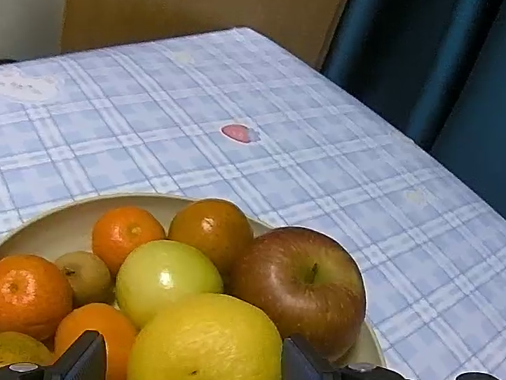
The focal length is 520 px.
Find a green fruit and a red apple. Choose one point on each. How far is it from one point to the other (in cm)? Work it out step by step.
Green fruit: at (167, 282), depth ≈ 21.0 cm
Red apple: at (300, 293), depth ≈ 21.0 cm
Gap in the image plane ≈ 5.5 cm
Depth gap = 21.0 − 21.0 = 0.0 cm
Total distance = √(gap in the image plane² + depth gap²) = √(5.5² + 0.0²) = 5.5 cm
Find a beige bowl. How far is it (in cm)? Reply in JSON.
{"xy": [33, 230], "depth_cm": 24.3}
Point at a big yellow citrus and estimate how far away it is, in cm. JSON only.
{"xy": [205, 370], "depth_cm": 14.1}
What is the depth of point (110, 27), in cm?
56.1
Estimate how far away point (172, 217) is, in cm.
27.8
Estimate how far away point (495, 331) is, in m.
0.295
